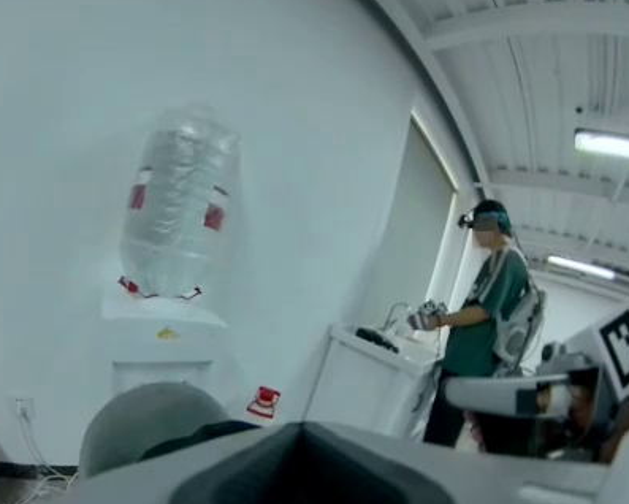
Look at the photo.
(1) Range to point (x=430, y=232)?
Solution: 102.7 inches
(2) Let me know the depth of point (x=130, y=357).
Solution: 15.7 inches
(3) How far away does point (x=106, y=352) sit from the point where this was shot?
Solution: 14.3 inches
